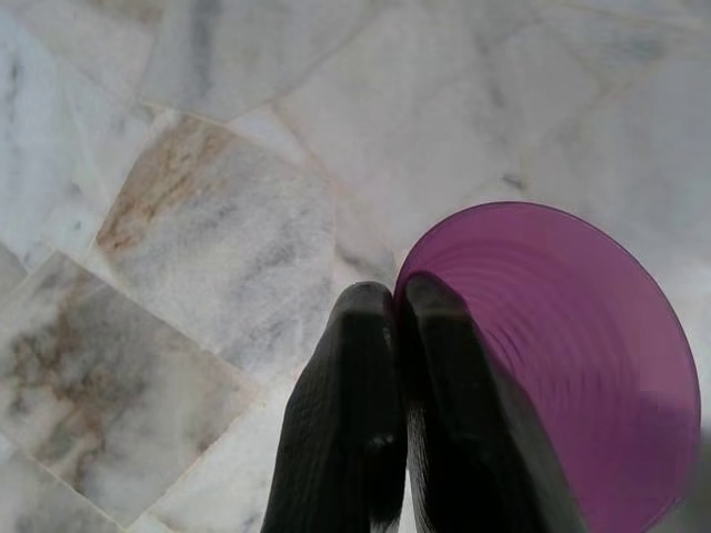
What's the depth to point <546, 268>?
Depth: 12.5 centimetres.
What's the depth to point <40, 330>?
Depth: 76.7 centimetres.
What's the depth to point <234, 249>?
Depth: 71.8 centimetres.
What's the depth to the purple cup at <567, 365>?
Depth: 12.4 centimetres.
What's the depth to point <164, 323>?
Depth: 72.8 centimetres.
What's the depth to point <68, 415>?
Depth: 74.5 centimetres.
